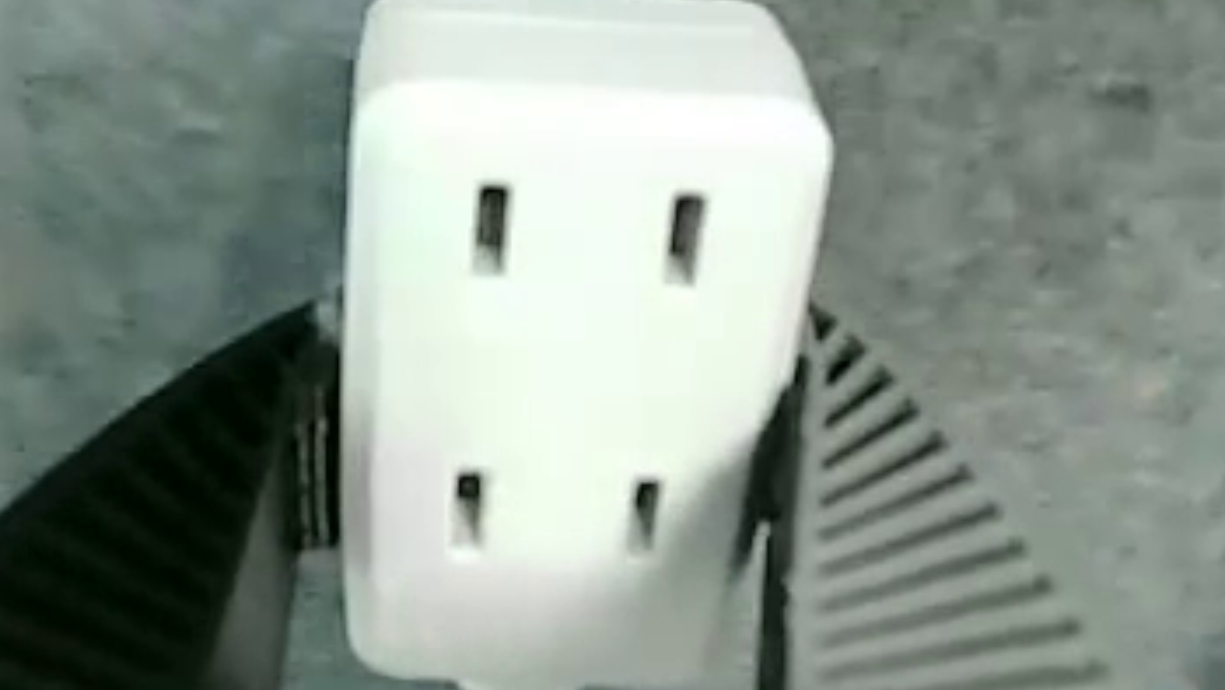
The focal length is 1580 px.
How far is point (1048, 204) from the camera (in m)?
0.14
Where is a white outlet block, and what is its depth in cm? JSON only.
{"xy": [579, 152], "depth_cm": 10.6}
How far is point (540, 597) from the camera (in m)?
0.12
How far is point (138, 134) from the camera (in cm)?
15.4
